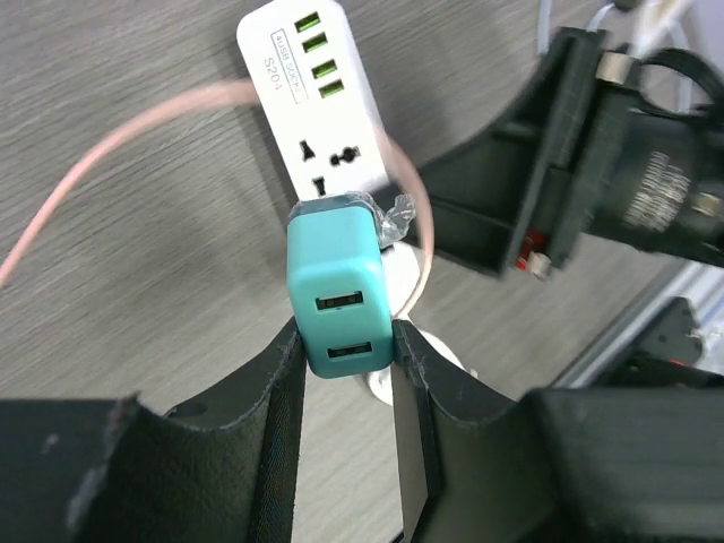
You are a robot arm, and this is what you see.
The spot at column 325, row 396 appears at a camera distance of 0.270 metres.
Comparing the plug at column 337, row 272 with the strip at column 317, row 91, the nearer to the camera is the plug.
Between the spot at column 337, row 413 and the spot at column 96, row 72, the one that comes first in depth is the spot at column 96, row 72.
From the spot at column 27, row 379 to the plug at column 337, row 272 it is 0.183 metres.
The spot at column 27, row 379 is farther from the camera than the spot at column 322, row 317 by 0.085 metres.
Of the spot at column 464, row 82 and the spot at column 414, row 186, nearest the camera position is the spot at column 414, row 186.
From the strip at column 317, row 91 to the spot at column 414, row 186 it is 0.067 metres.
